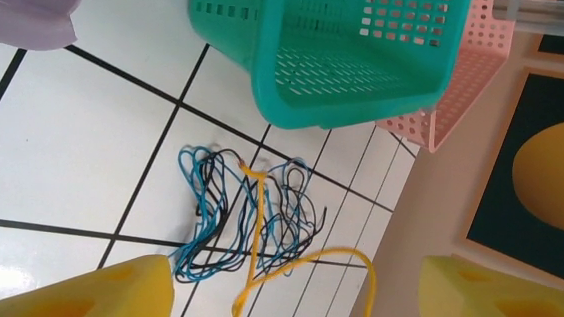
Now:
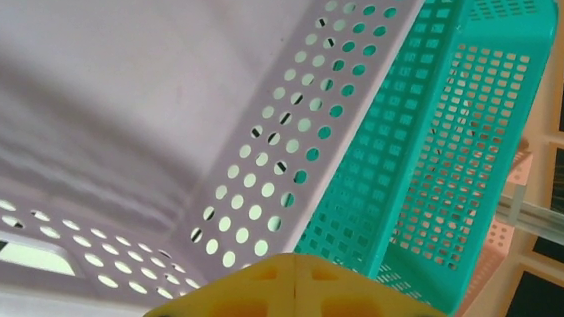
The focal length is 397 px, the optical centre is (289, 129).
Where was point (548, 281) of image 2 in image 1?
[555, 77]
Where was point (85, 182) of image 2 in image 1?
out of view
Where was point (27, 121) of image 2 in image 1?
out of view
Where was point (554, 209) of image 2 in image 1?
out of view
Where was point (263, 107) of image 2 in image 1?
out of view
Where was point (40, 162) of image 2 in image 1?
out of view
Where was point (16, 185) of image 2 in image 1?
out of view
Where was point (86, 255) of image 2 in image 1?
out of view
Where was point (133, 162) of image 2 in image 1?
out of view
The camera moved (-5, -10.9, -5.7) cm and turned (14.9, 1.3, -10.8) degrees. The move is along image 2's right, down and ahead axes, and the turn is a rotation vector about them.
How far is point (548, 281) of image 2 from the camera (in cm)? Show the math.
In image 1: (555, 77)
Lens distortion: small
With the camera's turn undone = (555, 77) rotated by (-14.9, -1.3, 10.8) degrees = (542, 230)
Shift in y = 230 - 281 = -51 px
Pixels from centre = 230 - 129 = 101 px
Depth = (focal length × move down - pixels from centre × move ahead) / shift = (397 × (-10.9) - 101 × (-5.7)) / (-51) = (-4327.3 - (-575.7)) / (-51) = -3751.6 / (-51) = 73.6 cm
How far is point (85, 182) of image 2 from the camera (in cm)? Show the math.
In image 1: out of view, so can't triangulate
Estimated depth ≈ 20.2 cm
